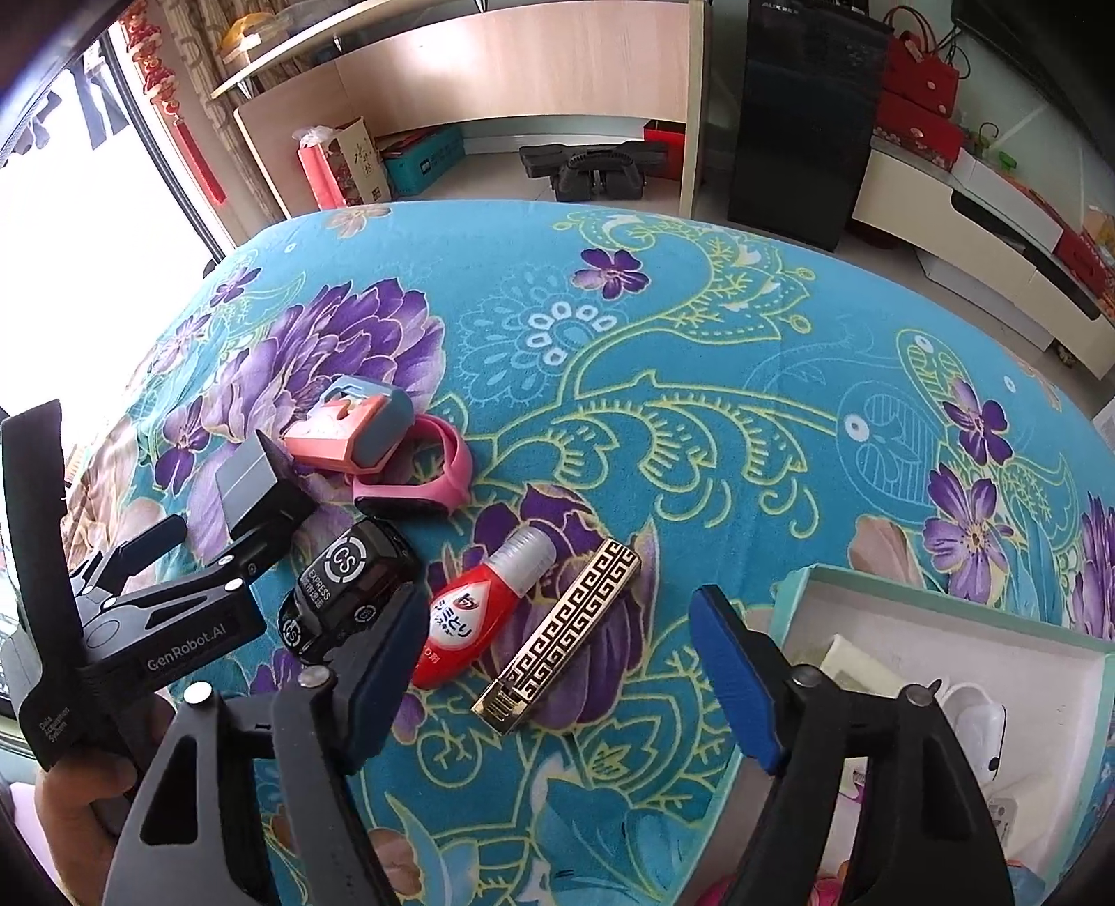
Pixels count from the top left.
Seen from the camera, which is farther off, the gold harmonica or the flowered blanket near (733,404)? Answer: The flowered blanket is further away.
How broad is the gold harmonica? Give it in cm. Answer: I'd put it at 1.5 cm.
